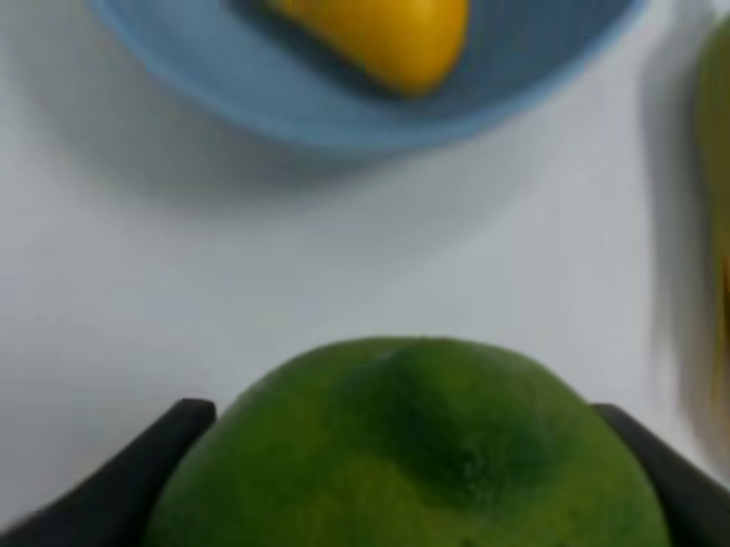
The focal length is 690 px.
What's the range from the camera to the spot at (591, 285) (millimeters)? 286 mm
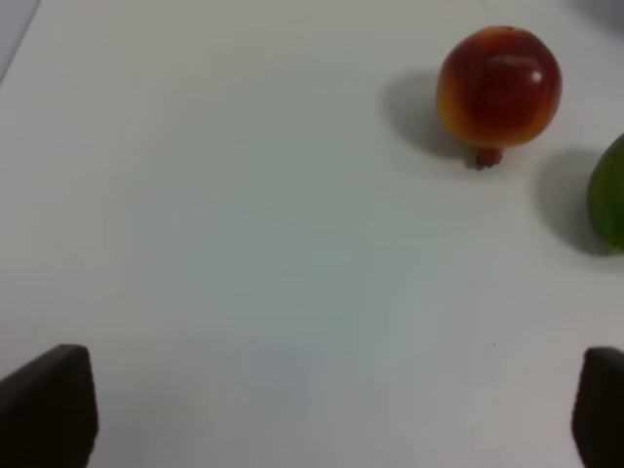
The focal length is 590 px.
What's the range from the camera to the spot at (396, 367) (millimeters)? 357 mm
